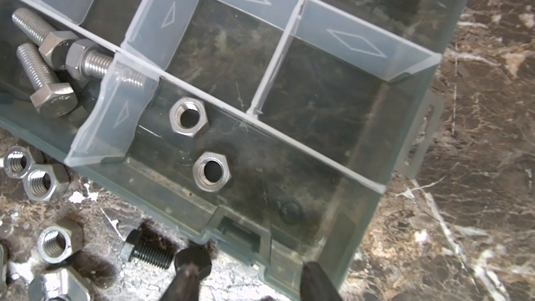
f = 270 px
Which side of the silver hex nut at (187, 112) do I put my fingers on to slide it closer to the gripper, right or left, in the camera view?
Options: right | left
left
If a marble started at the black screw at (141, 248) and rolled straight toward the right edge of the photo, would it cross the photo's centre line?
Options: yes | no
yes
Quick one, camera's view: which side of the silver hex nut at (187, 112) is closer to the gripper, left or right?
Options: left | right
right
